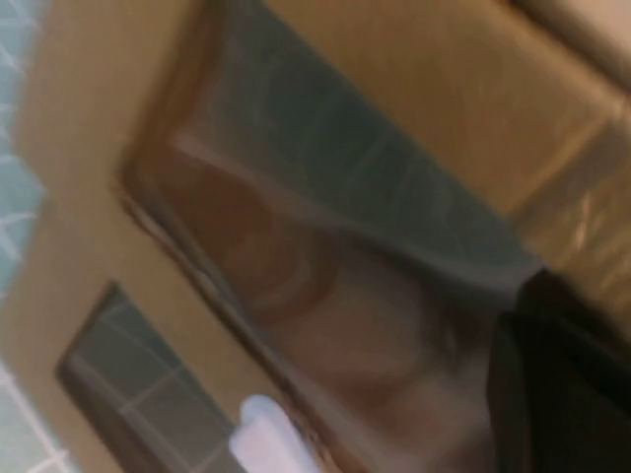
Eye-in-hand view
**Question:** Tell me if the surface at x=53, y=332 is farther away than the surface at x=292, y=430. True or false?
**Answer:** True

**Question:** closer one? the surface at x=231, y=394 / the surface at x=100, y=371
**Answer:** The surface at x=231, y=394 is nearer.

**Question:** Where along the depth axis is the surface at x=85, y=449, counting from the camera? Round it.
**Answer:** Estimated at 29 cm.

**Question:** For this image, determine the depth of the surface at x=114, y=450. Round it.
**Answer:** That's 28 cm.

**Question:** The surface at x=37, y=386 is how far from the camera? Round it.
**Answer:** Roughly 30 cm from the viewpoint.

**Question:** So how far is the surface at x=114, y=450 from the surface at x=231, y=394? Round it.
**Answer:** It's about 12 cm.

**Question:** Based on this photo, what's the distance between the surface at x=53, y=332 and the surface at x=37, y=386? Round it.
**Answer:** It comes to 4 cm.

